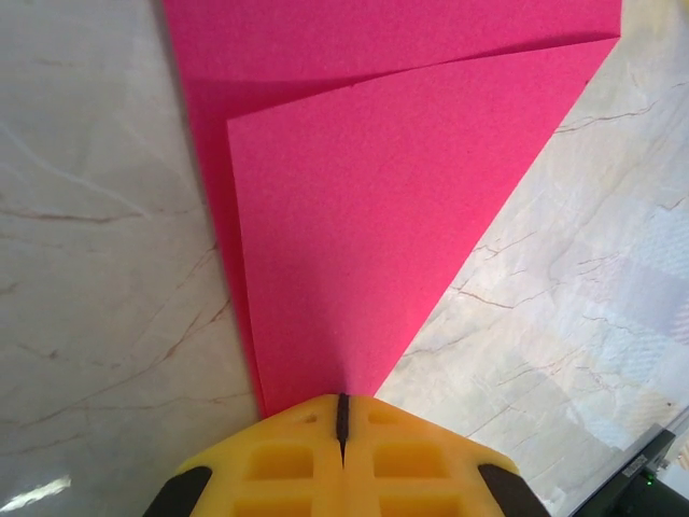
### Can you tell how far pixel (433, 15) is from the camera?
6.5 cm

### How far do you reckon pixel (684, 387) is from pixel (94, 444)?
50.3 cm

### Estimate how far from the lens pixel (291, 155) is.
6.1 cm

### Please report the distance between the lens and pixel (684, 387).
39.7 cm

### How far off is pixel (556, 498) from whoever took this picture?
26.4 cm

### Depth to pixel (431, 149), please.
7.5 cm

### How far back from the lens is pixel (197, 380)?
6.9 cm

